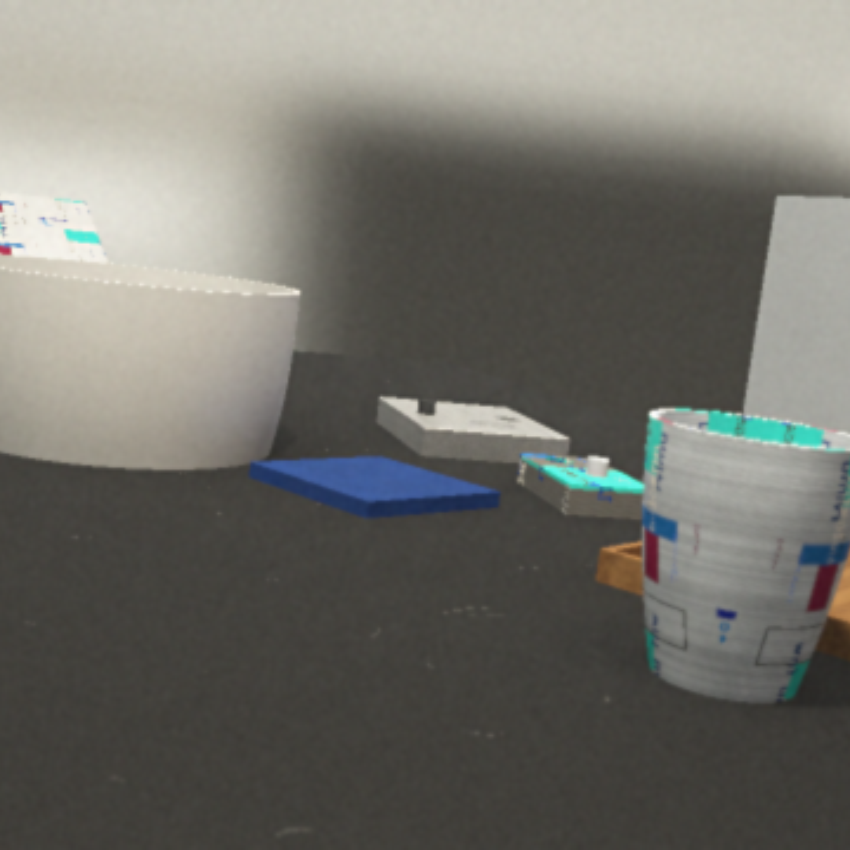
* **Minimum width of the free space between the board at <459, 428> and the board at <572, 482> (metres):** 0.050
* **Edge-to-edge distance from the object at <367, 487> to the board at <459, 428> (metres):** 0.058
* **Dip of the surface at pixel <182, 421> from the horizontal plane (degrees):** 83
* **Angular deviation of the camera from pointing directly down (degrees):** 82
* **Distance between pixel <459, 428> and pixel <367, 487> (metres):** 0.147
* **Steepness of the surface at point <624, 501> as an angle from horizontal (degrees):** 90
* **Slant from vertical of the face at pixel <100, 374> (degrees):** 4
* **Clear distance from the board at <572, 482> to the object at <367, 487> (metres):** 0.028
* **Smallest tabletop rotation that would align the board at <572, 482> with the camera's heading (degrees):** 15
